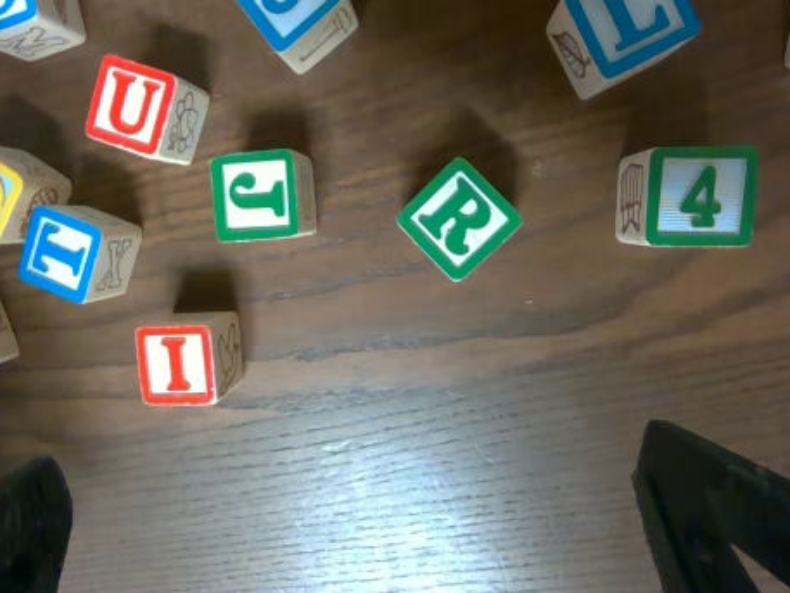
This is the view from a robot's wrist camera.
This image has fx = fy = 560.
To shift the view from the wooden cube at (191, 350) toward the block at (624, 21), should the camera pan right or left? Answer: right
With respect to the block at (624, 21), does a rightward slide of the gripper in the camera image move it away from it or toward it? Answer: toward it
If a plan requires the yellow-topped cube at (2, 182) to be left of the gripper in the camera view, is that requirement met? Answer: yes
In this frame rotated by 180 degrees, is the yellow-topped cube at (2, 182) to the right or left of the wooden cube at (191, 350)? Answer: right
